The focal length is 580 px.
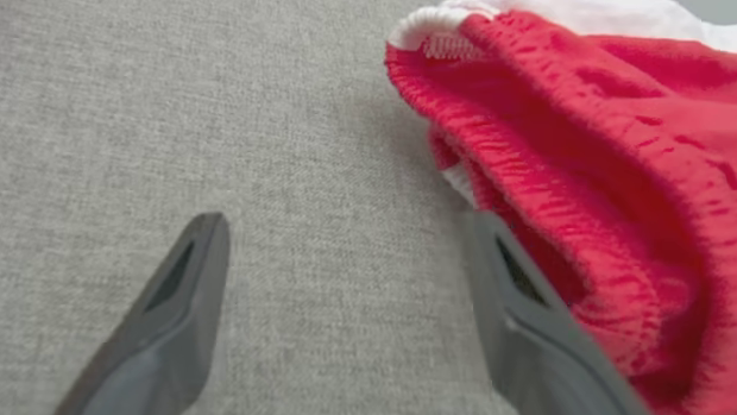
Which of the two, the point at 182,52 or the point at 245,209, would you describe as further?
the point at 182,52

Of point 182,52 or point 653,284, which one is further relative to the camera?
point 182,52

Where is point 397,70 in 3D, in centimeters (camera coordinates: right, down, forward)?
(0.8, -3.6, 15.2)

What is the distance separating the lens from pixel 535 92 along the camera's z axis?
0.14m

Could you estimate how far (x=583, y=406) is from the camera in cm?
6.8

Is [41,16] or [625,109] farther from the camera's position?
[41,16]

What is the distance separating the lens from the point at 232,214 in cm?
13.6

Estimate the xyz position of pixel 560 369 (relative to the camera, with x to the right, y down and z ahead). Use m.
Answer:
(0.024, 0.020, 0.072)

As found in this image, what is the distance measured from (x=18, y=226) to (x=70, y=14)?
0.08 meters

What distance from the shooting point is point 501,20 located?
139 mm

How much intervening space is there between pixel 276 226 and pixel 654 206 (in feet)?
0.27

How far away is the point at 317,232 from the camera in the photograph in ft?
0.47

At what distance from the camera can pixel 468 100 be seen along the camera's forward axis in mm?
147

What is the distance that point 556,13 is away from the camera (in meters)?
0.17

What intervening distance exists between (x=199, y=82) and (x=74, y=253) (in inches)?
2.57

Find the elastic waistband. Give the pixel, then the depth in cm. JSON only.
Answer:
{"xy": [610, 208], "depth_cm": 12.8}

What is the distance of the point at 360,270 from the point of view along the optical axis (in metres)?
0.14

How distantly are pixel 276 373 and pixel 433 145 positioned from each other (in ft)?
0.29
